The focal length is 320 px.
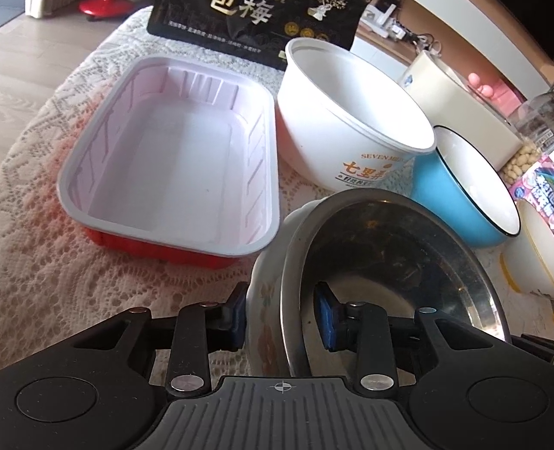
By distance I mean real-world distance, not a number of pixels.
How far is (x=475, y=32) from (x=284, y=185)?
1.80 meters

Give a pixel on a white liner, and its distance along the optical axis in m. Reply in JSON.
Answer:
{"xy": [177, 168], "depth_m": 0.215}

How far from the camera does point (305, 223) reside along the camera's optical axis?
0.14 meters

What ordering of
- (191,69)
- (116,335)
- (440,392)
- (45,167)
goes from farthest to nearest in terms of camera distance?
(191,69)
(45,167)
(116,335)
(440,392)

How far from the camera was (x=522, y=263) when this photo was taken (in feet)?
0.98

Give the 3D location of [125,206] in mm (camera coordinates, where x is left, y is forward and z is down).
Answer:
(93, 181, -11)

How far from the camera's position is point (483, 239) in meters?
0.25

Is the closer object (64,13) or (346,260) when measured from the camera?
(346,260)

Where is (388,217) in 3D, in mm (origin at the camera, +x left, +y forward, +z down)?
(-69, 192, -4)

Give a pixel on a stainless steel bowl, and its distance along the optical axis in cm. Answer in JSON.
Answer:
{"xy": [401, 263], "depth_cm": 20.6}

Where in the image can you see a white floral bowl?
(264, 306)

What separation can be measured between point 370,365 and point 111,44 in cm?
35.4

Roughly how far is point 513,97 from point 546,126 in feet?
5.49

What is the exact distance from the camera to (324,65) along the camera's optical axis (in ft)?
0.93

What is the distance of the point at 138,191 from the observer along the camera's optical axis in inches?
7.53

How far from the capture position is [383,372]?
65 mm

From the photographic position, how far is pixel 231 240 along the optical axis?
20.2 cm

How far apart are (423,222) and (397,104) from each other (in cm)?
15.7

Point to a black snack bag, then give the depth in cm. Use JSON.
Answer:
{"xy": [263, 5], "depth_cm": 29.7}

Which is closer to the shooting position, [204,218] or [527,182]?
[204,218]

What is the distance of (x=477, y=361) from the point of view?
0.06 metres
